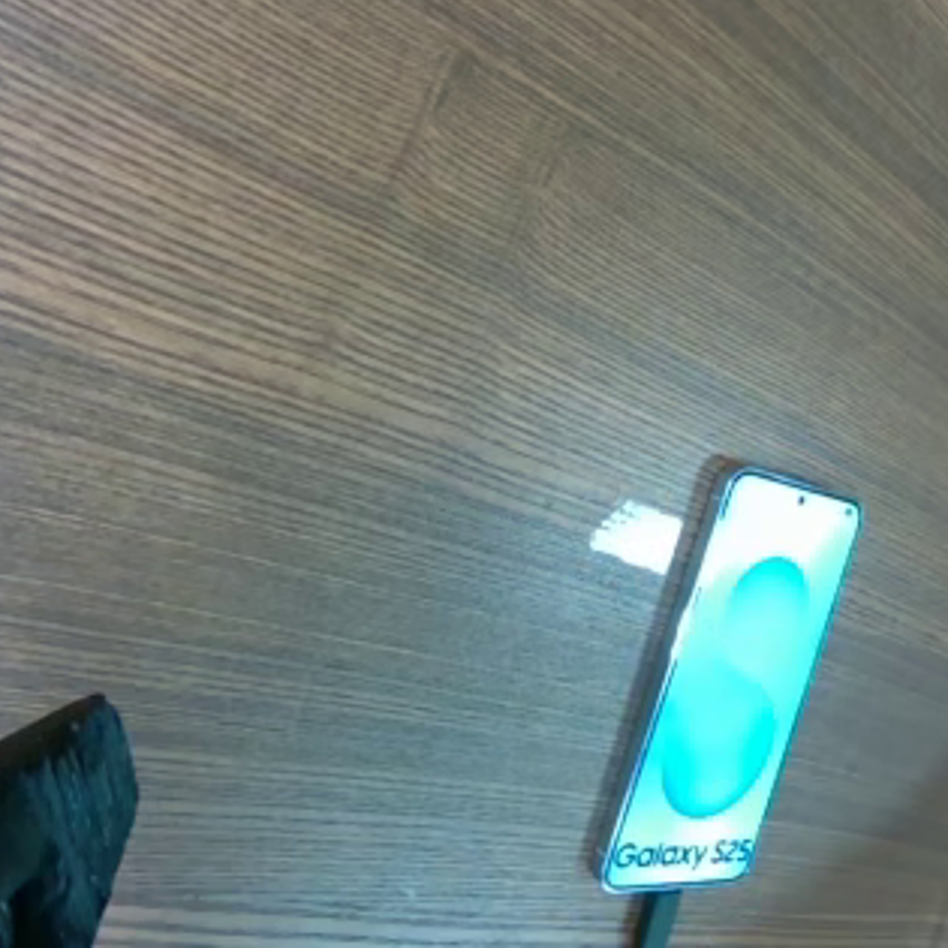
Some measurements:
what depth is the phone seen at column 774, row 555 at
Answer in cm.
33.1 centimeters
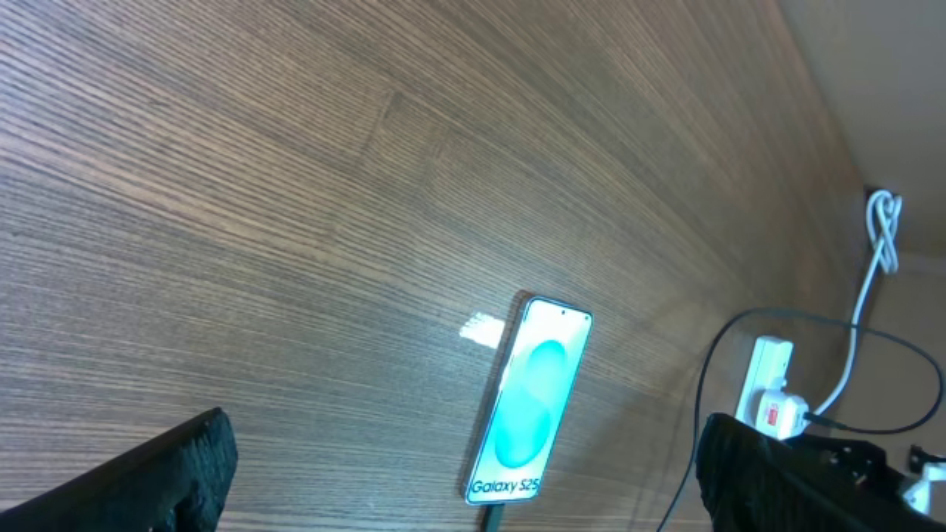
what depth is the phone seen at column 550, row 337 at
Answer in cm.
33.1 centimeters
